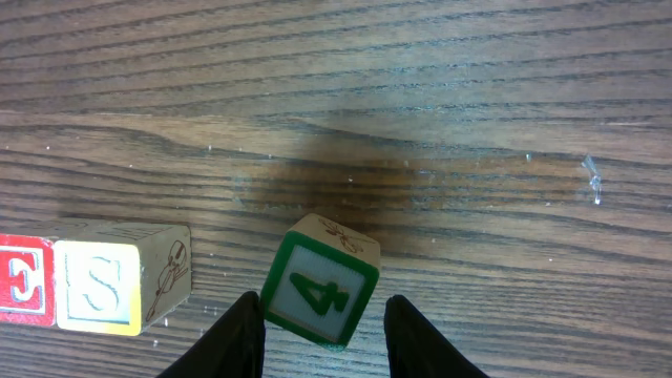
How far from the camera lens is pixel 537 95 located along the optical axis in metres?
0.117

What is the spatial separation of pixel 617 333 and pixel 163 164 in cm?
18.0

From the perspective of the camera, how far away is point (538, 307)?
0.401 feet

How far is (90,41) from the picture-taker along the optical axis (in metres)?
0.135

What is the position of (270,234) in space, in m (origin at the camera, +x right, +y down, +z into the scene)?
(-0.024, 0.018, 0.132)

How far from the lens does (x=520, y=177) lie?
0.392 ft

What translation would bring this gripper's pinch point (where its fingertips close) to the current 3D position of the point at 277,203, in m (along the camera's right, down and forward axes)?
(-0.021, -0.029, 0.036)

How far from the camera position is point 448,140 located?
0.398 feet

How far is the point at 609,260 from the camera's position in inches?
4.65

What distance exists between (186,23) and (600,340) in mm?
192

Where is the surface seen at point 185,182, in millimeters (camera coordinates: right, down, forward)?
(-59, -2, 135)

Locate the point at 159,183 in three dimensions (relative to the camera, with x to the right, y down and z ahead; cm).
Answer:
(-7.0, -0.2, 13.6)

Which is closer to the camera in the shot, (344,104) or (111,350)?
(344,104)

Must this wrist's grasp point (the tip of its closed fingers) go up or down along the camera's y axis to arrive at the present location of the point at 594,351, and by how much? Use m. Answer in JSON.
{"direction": "down", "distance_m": 0.024}

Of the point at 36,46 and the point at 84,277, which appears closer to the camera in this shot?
the point at 84,277

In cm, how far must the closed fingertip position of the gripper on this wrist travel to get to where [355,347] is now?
4.7

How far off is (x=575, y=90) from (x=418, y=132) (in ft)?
0.178

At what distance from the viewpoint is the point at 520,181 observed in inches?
4.70

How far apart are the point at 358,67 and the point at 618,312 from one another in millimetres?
127

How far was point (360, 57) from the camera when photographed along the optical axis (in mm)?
123

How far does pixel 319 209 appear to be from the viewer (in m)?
0.129

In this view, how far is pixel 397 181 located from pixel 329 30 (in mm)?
60

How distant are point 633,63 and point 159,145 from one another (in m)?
0.172

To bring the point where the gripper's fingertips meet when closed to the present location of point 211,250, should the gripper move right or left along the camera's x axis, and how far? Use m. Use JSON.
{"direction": "left", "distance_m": 0.048}

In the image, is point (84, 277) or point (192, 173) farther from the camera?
point (192, 173)
